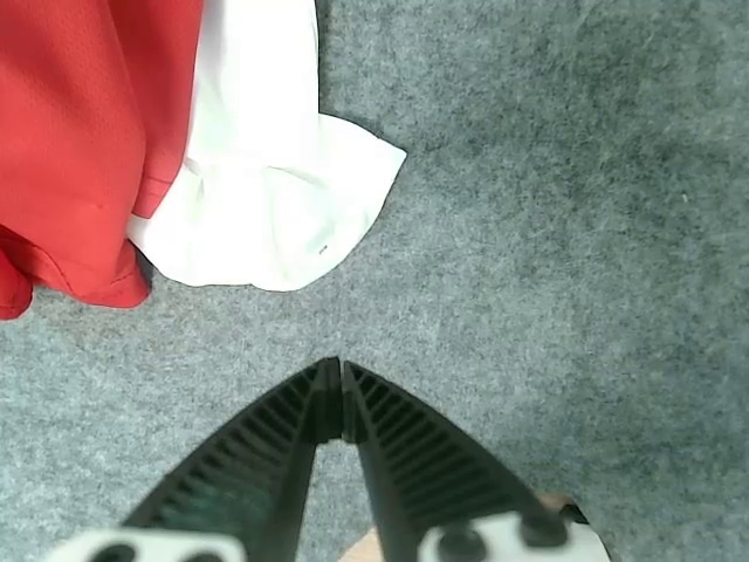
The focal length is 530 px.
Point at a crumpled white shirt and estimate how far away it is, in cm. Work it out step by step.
Position in the image: (263, 187)
Edge pixels: (233, 285), (318, 45)
Apparent span = √((318 − 233)² + (285 − 45)²) = 255 px
Actual span ≈ 9.6 cm
Depth = focal length × actual span ÷ apparent span = 530 × 9.6 ÷ 255 = 20.0 cm
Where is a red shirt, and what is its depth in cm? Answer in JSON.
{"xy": [82, 129], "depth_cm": 15.2}
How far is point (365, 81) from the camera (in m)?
0.207
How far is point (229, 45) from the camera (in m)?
0.193
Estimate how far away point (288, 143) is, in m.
0.202
